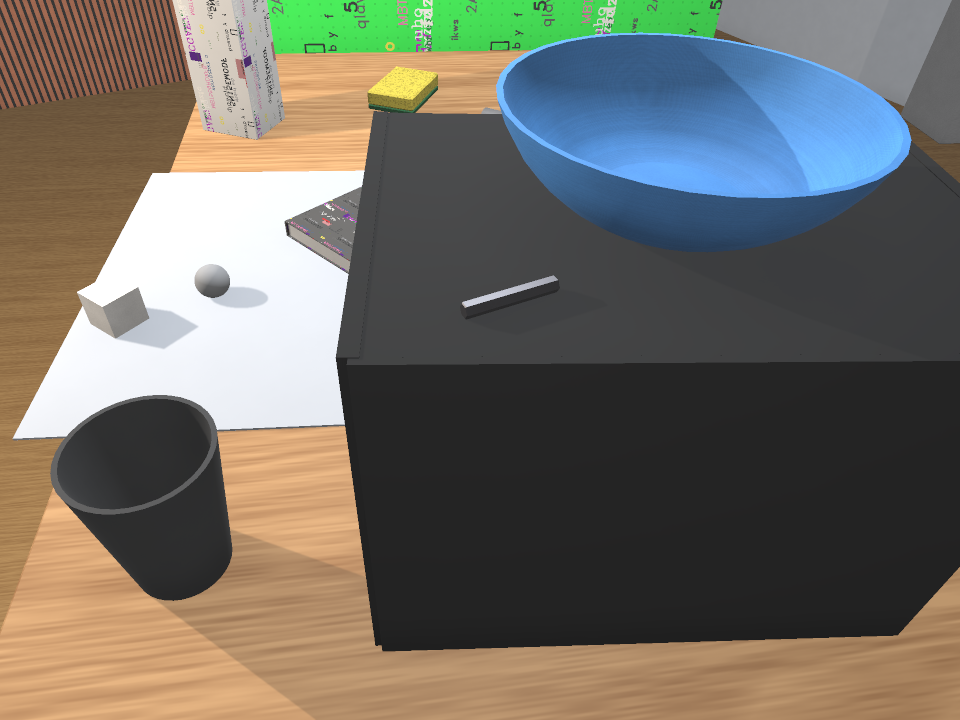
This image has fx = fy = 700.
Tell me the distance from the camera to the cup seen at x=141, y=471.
Estimated at 418 millimetres.
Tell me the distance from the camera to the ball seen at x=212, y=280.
Estimated at 608 millimetres.
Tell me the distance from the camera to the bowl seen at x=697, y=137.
Estimated at 371 millimetres.
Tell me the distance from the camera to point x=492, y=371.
Estimated at 254 millimetres.
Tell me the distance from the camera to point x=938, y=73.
Estimated at 3034 millimetres.
